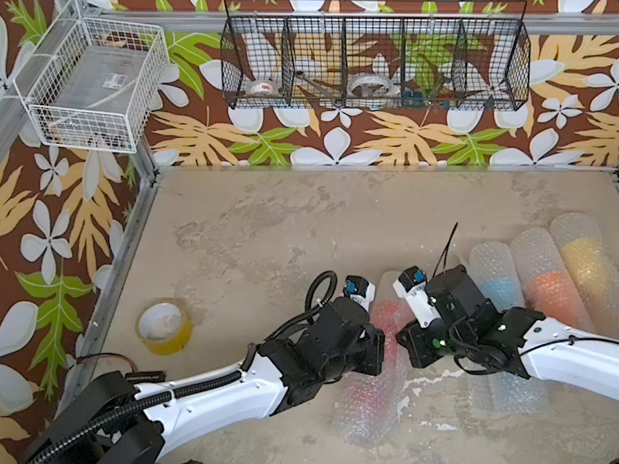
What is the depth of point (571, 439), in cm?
83.7
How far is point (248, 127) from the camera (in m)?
1.182
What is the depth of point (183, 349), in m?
0.932
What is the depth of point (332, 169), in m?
1.263
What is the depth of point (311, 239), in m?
1.099
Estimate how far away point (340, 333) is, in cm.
65.4
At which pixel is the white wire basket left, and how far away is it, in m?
(88, 83), 0.870 m
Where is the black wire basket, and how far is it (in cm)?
(309, 52), 101.9 cm
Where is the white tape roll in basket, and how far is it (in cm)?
(362, 85), 98.7 cm
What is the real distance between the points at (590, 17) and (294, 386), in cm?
86.7
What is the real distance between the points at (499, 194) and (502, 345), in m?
0.627
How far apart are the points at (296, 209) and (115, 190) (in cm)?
40.8
